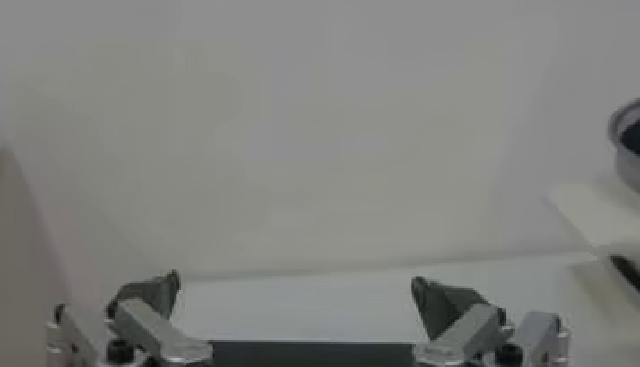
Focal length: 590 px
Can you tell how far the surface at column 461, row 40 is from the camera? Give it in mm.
It's roughly 614 mm from the lens.
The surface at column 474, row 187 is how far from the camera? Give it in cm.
It's 66.2 cm away.
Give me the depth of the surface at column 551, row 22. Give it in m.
It's about 0.605 m away.
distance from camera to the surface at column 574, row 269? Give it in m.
Depth: 0.393 m.
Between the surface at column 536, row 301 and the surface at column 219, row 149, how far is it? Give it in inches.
It's about 14.3 in.
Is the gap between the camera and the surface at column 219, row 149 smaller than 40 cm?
no
